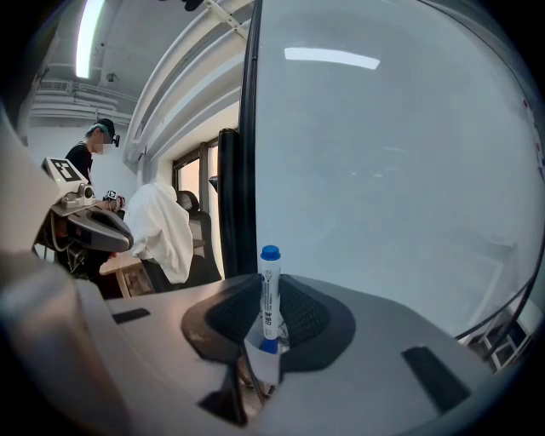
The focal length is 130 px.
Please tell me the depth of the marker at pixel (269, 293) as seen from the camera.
Somewhere near 10.1 cm.

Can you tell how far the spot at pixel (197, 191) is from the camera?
148.7 cm.

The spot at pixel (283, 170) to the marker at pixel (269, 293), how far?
They're about 11.0 cm apart.

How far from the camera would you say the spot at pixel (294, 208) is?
It's 11.5 cm away.

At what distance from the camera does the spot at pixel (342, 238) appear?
It's about 10.5 cm away.

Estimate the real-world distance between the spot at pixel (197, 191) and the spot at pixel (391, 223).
Just about 177.9 cm.

